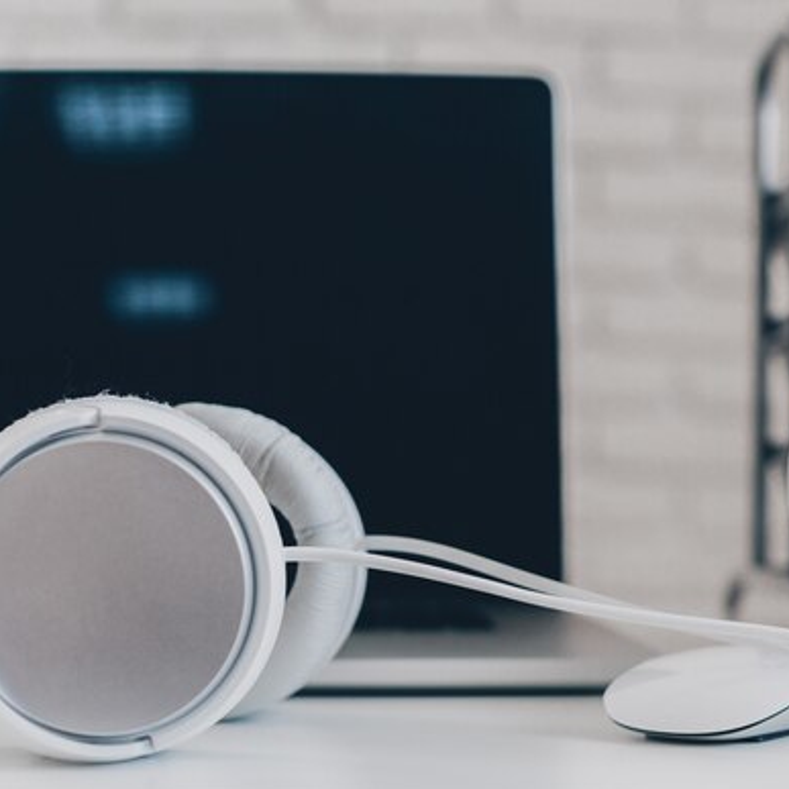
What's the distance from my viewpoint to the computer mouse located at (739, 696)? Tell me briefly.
Roughly 45.1 centimeters from the viewpoint.
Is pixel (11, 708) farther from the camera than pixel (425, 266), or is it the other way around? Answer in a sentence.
Pixel (425, 266) is further.
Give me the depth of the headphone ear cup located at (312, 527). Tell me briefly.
Estimated at 47.0 centimeters.
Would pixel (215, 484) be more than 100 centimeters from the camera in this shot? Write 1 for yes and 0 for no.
0
